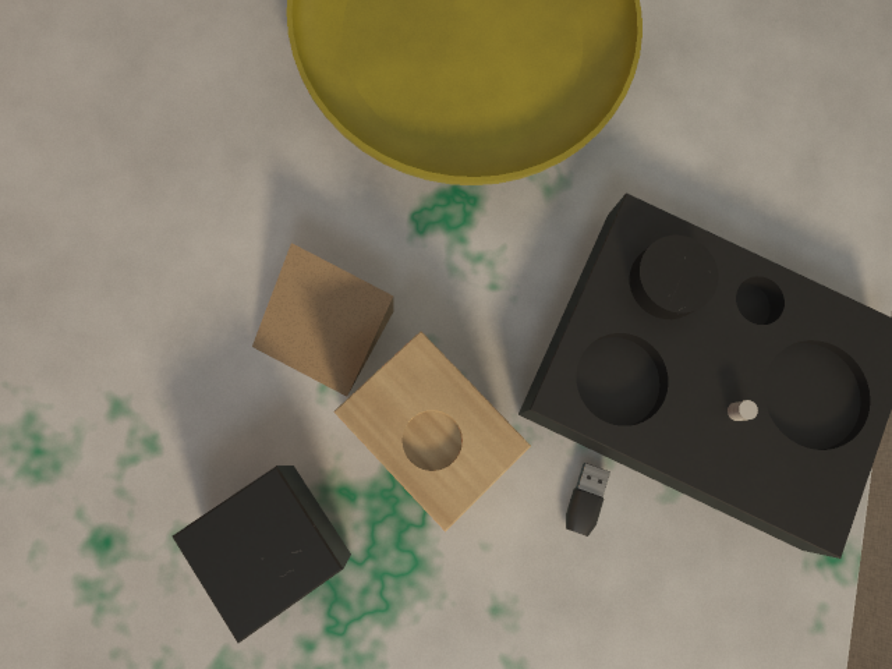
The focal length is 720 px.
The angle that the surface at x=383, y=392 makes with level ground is 0°.
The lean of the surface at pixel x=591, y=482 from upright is 89°.
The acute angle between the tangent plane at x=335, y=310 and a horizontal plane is 34°.
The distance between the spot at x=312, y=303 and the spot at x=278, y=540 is 10.1 centimetres.
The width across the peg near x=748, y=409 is 0.8 centimetres.
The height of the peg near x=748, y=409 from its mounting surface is 1.1 centimetres.
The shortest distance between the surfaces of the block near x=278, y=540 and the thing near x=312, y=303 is 3.8 centimetres.
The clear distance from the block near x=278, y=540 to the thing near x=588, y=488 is 9.5 centimetres.
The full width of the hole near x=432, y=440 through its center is 2.3 centimetres.
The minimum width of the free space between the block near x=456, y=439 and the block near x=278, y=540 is 3.0 centimetres.
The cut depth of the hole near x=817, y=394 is 0.7 centimetres.
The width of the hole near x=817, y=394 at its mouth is 4.8 centimetres.
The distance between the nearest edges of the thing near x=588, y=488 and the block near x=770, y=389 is 0.6 centimetres.
